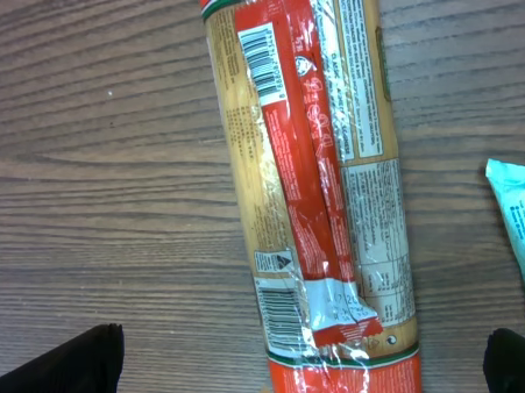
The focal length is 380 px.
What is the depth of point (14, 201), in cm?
23.9
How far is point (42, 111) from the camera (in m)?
0.23
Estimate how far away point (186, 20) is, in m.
0.20
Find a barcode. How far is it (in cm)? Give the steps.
Pixel: (256, 38)
Endpoints: (254, 28), (276, 102)
Size in the image = sqrt((276 - 254)**2 + (102 - 28)**2) = 77 px
Physical size ~ 3.3 cm
Distance from the camera = focal length * physical size / size in the image = 380 * 3.3 / 77 = 16.3 cm
